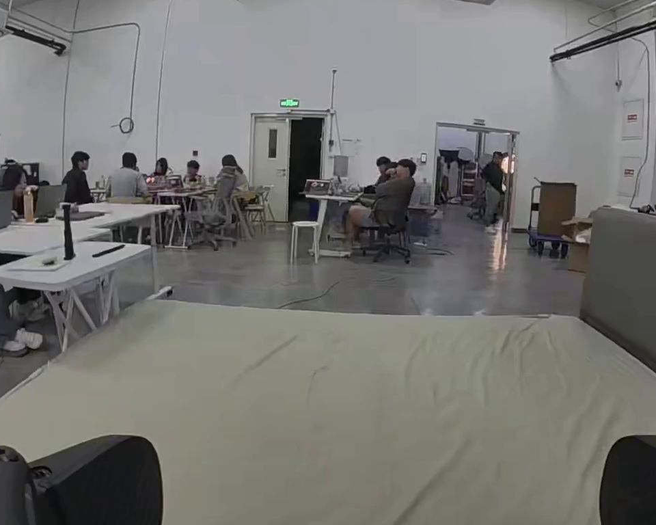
Q: Estimate, in the real 3D scene, the distance from pixel (61, 103) to pixel (650, 142). No need to be exact.
A: 12.4 m
Q: depth from camera for pixel (618, 277)
No need to be exact.
A: 1.2 m
Q: Can you tell how far pixel (650, 142) is from the camera? No need to be exact.
A: 5.5 m
Q: Find the distance between pixel (573, 178) and pixel (618, 277). No need to be exact.
A: 7.2 m
Q: What depth does the camera see pixel (650, 144) at? No need to be exact.
A: 5.5 m
Q: Is the separation between pixel (573, 178) and the camera under 10 m?
A: yes
Q: How far from the camera would you say pixel (61, 103) is? No need to be exact.
A: 7.0 m
Q: What's the depth of pixel (386, 28) in this frame? No need to be exact.
A: 6.5 m
